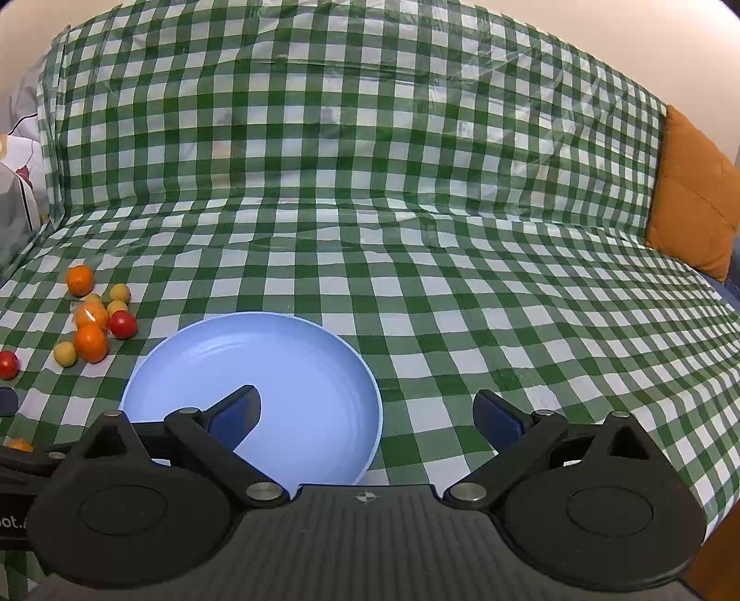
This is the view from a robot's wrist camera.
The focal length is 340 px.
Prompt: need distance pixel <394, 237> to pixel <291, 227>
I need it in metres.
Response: The direct distance between pixel <394, 237> and pixel <291, 227> works out to 0.151 metres.

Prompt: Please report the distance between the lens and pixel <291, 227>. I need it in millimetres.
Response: Pixel <291, 227> appears at a camera distance of 490 millimetres.

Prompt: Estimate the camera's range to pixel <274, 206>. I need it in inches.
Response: From the viewpoint of this photo, pixel <274, 206> is 20.7 inches away.

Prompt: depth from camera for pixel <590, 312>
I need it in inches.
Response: From where the picture was taken, pixel <590, 312> is about 17.1 inches away.

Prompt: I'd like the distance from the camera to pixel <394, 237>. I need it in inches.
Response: The z-distance from the camera to pixel <394, 237> is 19.7 inches.

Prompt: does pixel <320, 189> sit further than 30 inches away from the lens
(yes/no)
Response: no

